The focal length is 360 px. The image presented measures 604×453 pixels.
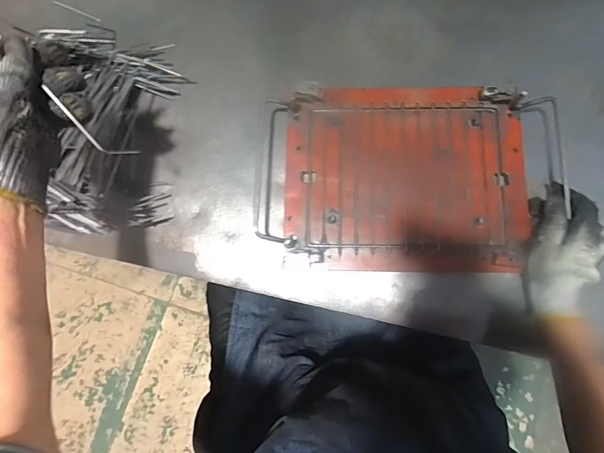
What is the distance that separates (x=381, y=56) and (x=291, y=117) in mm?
161

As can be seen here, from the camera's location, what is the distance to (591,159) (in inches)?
17.16

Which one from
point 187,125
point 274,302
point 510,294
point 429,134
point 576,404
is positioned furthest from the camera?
point 274,302

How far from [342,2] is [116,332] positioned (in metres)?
1.130

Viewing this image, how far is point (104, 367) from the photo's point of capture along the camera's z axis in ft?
3.814

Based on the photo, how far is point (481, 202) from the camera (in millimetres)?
430

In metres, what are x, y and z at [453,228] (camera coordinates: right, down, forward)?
(0.186, 0.002, 0.431)

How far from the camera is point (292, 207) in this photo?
0.464 metres

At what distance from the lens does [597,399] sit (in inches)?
12.75

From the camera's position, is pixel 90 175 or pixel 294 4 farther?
pixel 294 4

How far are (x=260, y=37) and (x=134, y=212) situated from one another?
306 mm

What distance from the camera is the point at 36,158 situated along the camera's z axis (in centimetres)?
33.0

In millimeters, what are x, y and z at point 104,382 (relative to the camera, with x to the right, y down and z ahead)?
(-594, 473, 1151)

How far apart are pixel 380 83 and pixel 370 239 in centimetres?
22.5

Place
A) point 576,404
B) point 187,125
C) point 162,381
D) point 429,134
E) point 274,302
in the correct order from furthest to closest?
point 162,381 > point 274,302 > point 187,125 > point 429,134 > point 576,404

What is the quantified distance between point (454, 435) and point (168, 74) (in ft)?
1.794

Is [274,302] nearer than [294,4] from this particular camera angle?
No

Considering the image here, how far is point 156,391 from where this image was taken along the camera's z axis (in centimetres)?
113.4

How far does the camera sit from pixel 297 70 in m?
0.519

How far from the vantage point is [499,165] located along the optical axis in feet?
1.450

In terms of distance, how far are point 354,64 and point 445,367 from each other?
451mm

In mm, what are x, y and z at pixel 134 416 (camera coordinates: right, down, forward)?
(-495, 568, 1126)
